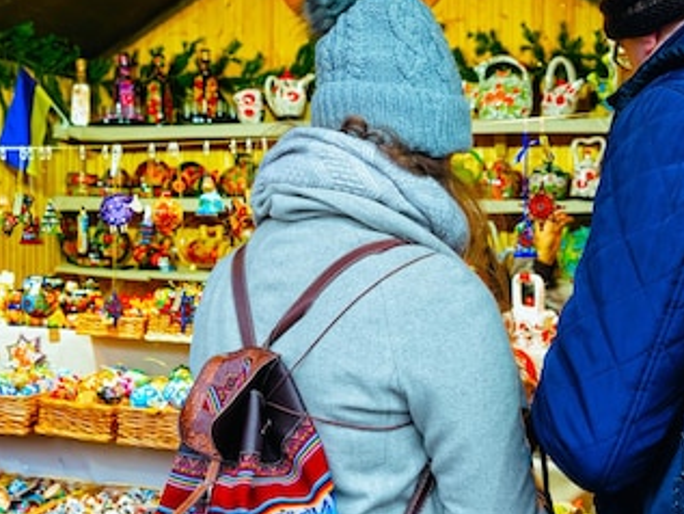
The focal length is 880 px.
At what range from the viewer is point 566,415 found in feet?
2.79

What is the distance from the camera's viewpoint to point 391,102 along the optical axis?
1.12 meters

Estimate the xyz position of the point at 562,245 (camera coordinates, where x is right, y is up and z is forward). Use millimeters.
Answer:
(1084, 59, 4322)

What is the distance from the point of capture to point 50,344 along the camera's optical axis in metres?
3.13

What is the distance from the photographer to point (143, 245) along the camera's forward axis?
5084 mm

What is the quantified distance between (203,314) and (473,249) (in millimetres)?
395

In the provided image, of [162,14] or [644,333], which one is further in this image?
[162,14]

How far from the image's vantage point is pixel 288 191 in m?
1.14

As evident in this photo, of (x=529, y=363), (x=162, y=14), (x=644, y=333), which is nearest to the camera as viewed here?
(x=644, y=333)

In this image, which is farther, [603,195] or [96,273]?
[96,273]

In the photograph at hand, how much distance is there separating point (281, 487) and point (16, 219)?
3.44 metres

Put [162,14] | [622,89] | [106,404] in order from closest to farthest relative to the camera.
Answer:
[622,89] < [106,404] < [162,14]

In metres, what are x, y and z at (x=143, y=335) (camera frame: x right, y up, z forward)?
(-0.66, -0.26, 2.97)

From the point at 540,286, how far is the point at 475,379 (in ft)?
5.69

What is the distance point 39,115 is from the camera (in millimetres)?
6027

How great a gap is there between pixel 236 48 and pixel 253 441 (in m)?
5.19

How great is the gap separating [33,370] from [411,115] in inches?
87.5

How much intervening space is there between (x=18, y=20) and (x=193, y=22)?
1.16 metres

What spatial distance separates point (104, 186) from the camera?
5.10m

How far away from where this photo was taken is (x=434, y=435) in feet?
3.37

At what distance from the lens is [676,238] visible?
0.81 metres

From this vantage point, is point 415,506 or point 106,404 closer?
point 415,506

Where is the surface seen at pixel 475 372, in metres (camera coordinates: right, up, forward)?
(0.15, -0.13, 1.01)
